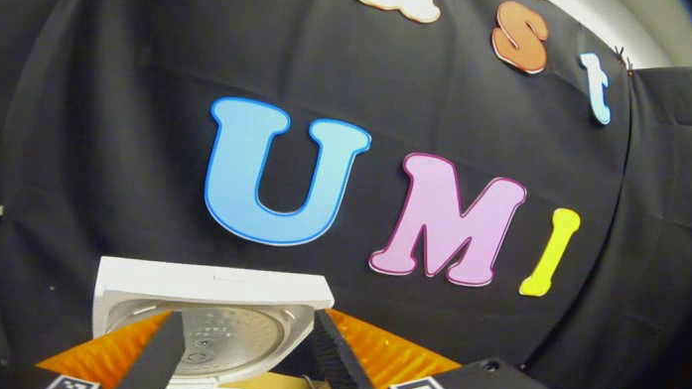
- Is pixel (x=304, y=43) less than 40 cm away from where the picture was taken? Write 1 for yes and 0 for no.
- 0
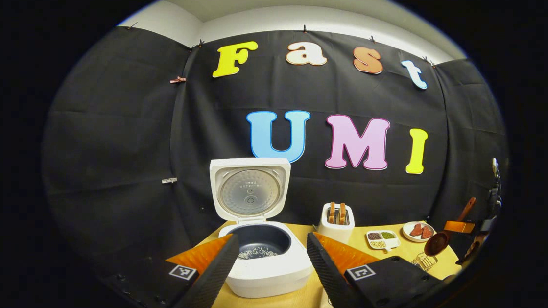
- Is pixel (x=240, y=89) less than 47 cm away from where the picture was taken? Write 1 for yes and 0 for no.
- 0
